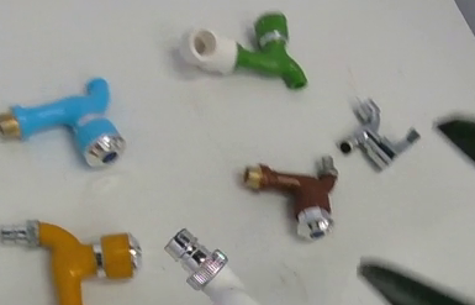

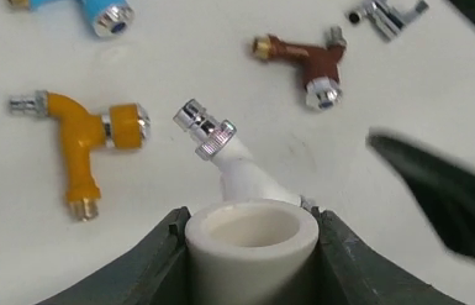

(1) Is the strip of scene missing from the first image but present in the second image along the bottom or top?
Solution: bottom
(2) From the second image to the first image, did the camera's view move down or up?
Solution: up
